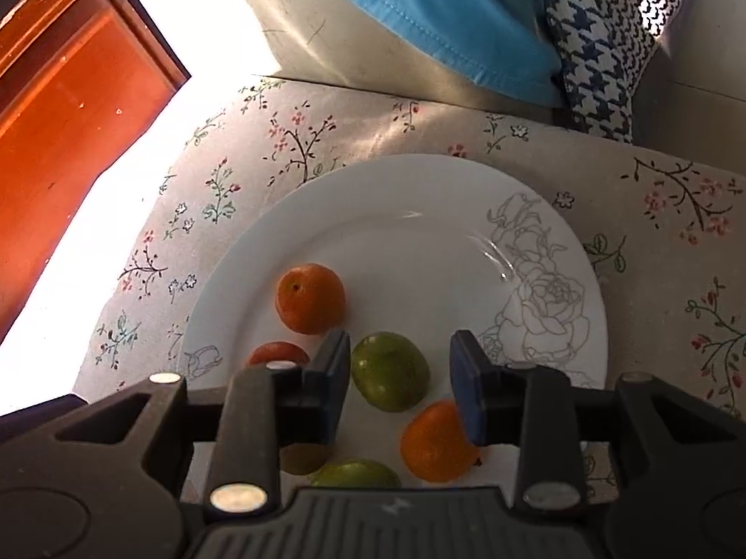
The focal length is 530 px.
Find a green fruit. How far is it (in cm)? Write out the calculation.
Location: (391, 370)
Edge pixels: (360, 394), (418, 349)
Span in pixels = √((418 − 360)² + (394 − 349)²) = 73 px
Actual span ≈ 2.9 cm
Distance = focal length × actual span / span in pixels = 530 × 2.9 / 73 = 21.1 cm
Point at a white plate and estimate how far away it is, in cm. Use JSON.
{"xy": [438, 223], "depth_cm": 25.0}
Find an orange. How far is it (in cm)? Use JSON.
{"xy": [438, 441], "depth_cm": 17.1}
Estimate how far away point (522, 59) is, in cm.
26.4
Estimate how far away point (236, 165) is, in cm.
34.3
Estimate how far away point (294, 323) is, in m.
0.233
